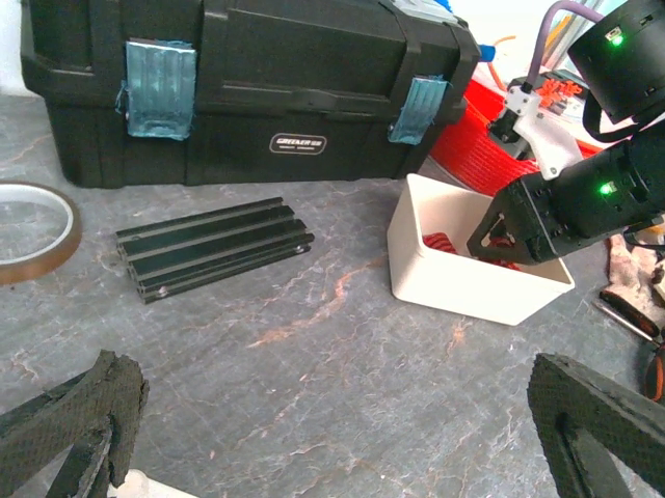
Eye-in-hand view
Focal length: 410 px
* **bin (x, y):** (x=468, y=291)
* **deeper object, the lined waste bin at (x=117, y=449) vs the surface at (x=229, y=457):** Not in view.
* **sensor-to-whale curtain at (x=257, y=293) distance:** Not visible.
